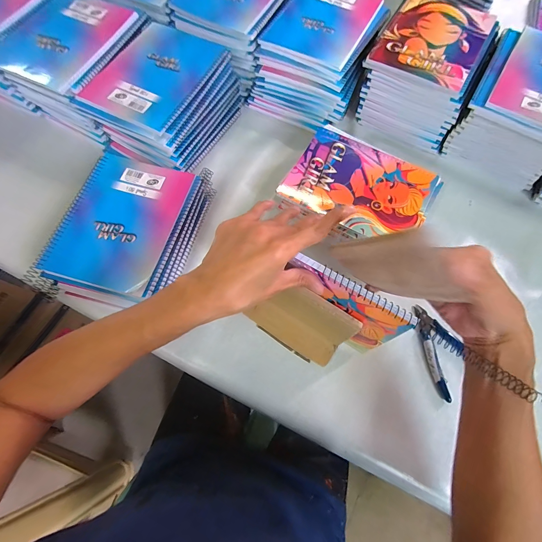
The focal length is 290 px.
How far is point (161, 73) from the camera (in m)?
0.445
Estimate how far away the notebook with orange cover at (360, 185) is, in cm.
42.7
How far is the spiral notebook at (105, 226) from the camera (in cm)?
40.9
